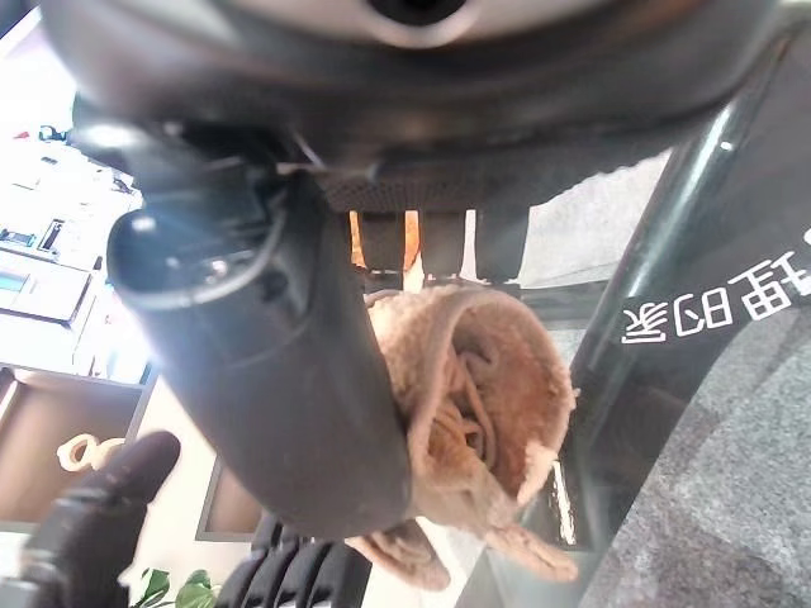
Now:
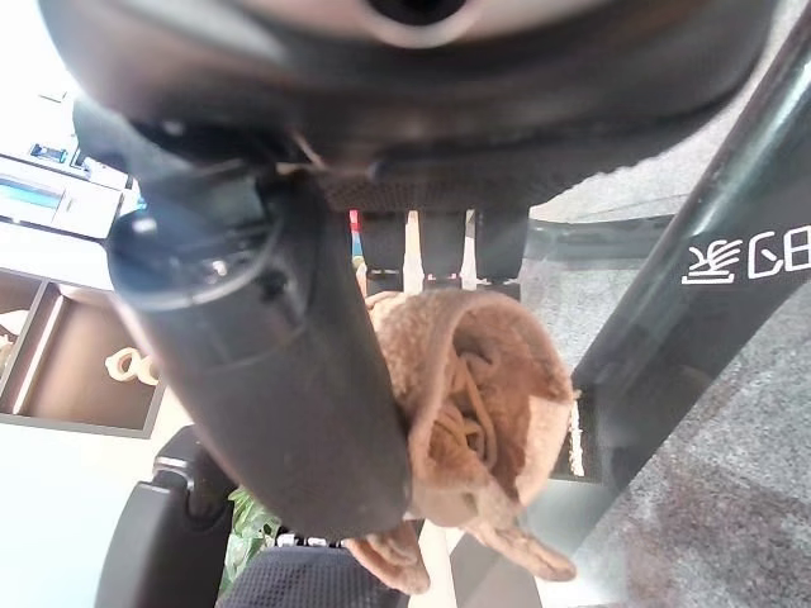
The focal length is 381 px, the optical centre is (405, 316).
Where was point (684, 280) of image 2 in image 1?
[624, 340]
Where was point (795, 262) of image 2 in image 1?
[714, 320]
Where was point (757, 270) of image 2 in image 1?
[683, 328]
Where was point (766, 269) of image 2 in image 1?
[690, 327]
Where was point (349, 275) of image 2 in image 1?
on the gripper
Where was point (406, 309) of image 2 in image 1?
moved
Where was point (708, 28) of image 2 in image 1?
on the gripper
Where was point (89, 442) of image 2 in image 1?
hidden
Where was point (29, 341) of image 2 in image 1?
out of view
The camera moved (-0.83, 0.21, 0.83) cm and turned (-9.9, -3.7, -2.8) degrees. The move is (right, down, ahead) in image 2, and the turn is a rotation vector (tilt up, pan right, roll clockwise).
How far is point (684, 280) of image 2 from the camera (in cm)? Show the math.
Same point in image 1: (624, 340)
Lens distortion: small
Corrected for the turn = (624, 340) rotated by (9.9, 3.7, 2.8) degrees = (659, 285)
Shift in x = 659 − 684 = -25 px
Pixels from centre = 659 − 405 = 254 px
Depth = (focal length × move right − pixels from centre × move ahead) / shift = (381 × (-0.83) − 254 × 0.83) / (-25) = (-316.23 − 210.82) / (-25) = -527.05 / (-25) = 21.1 cm
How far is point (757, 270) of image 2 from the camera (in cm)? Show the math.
Same point in image 1: (683, 328)
Lens distortion: small
Corrected for the turn = (683, 328) rotated by (9.9, 3.7, 2.8) degrees = (725, 276)
Shift in x = 725 − 757 = -32 px
Pixels from centre = 725 − 405 = 320 px
Depth = (focal length × move right − pixels from centre × move ahead) / shift = (381 × (-0.83) − 320 × 0.83) / (-32) = (-316.23 − 265.6) / (-32) = -581.83 / (-32) = 18.2 cm
